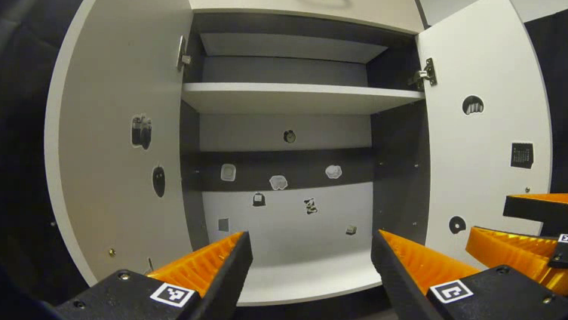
Of the pair the point at x=485, y=40 and the point at x=216, y=256, the one farther out is the point at x=485, y=40.
The scene depth at the point at x=291, y=163 is 68.7cm.
Of the point at x=345, y=63 and the point at x=281, y=40, the one farther from the camera is the point at x=345, y=63.
